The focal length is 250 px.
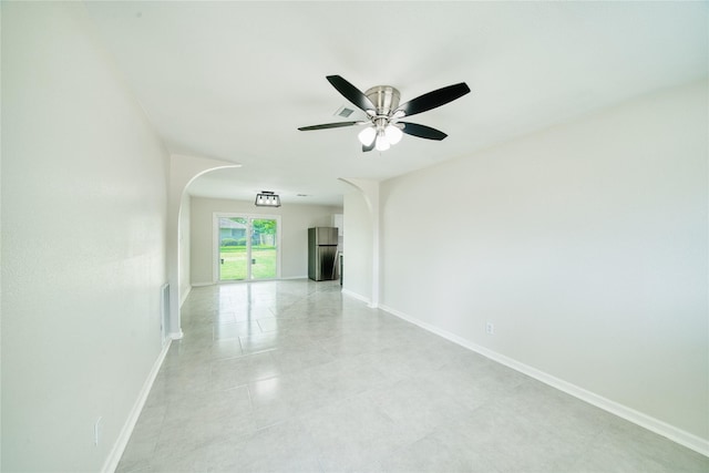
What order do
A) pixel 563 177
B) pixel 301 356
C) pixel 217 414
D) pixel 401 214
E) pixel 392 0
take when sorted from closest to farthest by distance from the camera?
1. pixel 392 0
2. pixel 217 414
3. pixel 563 177
4. pixel 301 356
5. pixel 401 214

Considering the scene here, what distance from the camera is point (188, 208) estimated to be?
20.7 feet

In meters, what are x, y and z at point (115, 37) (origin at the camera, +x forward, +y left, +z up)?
(1.30, 1.23, 1.03)

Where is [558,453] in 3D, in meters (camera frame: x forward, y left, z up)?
(1.61, -1.30, -1.38)

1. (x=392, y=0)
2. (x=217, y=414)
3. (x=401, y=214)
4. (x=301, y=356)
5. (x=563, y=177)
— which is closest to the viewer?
(x=392, y=0)

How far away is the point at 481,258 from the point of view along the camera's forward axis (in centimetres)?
299

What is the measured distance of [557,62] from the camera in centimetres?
149

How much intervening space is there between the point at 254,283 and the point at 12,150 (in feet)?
22.7

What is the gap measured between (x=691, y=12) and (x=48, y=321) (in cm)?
305

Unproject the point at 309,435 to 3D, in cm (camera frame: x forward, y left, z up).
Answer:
(173, 31, -137)

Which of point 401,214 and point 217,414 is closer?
point 217,414

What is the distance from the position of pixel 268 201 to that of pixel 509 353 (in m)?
5.12

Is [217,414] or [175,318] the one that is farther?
[175,318]

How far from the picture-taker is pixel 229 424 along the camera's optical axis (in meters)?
1.82

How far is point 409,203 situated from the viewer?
4.10m

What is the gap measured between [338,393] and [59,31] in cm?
269

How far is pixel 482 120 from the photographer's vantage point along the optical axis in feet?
7.23

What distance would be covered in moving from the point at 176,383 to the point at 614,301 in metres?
3.78

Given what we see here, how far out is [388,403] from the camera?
207 cm

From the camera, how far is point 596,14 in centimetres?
119

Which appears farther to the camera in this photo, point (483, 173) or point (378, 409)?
point (483, 173)

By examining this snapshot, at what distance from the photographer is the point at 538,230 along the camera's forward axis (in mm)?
2441

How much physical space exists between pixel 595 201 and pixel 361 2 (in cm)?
229
